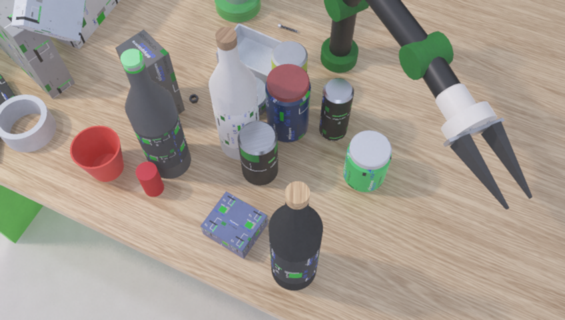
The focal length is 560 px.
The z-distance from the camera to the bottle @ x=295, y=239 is 739 mm.
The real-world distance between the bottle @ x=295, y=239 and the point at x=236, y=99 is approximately 254 mm.
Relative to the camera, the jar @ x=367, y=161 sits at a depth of 920 mm.
